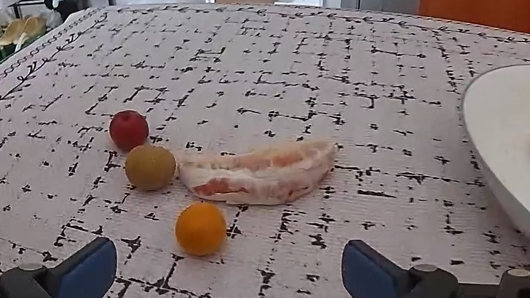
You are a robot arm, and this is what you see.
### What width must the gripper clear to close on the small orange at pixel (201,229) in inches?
Something like 1 inch.

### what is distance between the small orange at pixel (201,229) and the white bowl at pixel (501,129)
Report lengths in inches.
About 8 inches.

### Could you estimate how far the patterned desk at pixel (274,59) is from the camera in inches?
14 inches from the camera.

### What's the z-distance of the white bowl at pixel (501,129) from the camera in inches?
I'd say 9 inches.

